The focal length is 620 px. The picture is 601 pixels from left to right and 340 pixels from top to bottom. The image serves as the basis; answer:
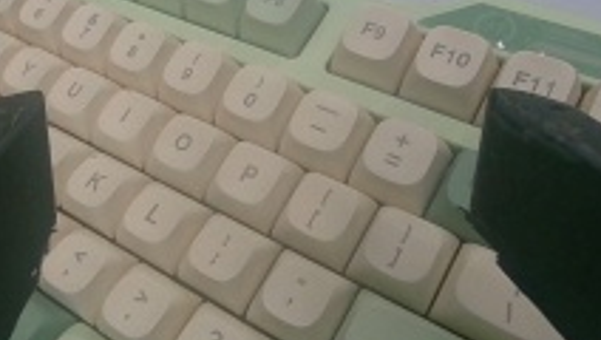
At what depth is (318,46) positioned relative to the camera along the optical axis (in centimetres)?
16.3

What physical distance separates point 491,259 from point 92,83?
4.20 inches

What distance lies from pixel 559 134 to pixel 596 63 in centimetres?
7.6

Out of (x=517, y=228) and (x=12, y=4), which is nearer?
(x=517, y=228)

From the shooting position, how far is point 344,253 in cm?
13.3

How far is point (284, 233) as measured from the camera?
0.451 feet

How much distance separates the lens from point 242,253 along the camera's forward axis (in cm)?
13.4

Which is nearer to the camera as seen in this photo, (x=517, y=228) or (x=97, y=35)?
(x=517, y=228)

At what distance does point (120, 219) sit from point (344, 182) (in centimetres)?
5.3

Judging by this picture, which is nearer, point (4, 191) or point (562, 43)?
point (4, 191)

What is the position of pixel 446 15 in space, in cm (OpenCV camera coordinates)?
(3.7, -4.0, 16.2)

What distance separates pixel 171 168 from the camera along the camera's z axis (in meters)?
0.146

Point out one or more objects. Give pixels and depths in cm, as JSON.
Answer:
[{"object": "keyboard", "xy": [163, 63], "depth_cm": 16.0}]

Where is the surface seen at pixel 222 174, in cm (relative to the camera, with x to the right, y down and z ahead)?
(-1.8, 0.1, 14.3)

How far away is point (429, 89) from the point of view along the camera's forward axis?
0.146 metres

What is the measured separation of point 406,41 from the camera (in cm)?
14.9

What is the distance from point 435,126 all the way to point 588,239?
7.0cm

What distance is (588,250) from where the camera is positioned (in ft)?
0.259
